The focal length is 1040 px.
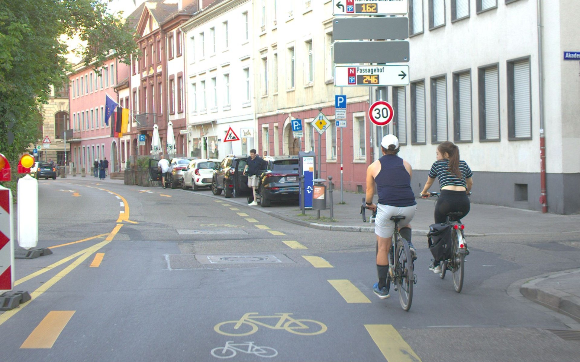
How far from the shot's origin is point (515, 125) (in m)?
26.5

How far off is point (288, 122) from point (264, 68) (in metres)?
5.97

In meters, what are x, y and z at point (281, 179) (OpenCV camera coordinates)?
(-0.22, 0.06, 32.27)

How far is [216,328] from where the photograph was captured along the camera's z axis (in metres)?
9.32

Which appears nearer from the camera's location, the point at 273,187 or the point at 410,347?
the point at 410,347

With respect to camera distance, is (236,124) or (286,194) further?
(236,124)

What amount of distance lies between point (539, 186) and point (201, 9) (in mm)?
46677

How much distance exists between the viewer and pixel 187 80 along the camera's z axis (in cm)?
7152

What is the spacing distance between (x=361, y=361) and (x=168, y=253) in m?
8.77

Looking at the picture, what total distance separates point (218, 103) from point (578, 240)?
47219 millimetres

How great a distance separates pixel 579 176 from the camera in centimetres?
2368

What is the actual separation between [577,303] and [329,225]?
541 inches

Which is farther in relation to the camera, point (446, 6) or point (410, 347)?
point (446, 6)

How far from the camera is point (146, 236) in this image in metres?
19.4

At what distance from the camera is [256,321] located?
9767 mm

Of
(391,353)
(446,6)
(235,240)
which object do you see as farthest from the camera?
(446,6)

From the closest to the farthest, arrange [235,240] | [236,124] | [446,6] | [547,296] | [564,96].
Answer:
[547,296]
[235,240]
[564,96]
[446,6]
[236,124]

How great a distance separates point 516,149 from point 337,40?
17.4 m

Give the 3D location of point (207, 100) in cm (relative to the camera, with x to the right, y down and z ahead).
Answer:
(-521, -493, 6656)

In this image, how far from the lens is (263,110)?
181 ft

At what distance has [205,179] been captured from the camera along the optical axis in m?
47.8

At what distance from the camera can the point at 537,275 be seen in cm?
1358

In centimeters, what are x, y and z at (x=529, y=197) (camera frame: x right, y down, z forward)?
(612, 51, 2623)
